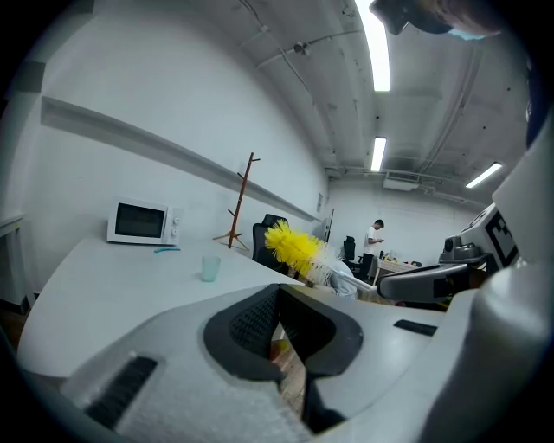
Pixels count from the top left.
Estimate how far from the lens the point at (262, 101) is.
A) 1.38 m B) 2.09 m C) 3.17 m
A) 1.38 m

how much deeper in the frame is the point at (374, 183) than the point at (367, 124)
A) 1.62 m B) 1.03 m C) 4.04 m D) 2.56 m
A) 1.62 m

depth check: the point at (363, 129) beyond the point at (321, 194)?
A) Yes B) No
B) No

